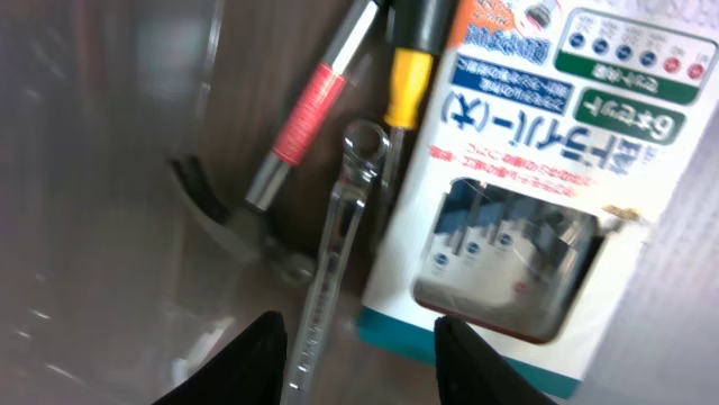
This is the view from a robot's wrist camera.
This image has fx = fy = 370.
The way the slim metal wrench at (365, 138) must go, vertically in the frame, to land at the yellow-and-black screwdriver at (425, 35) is up.
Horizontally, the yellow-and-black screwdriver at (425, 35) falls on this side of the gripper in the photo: right
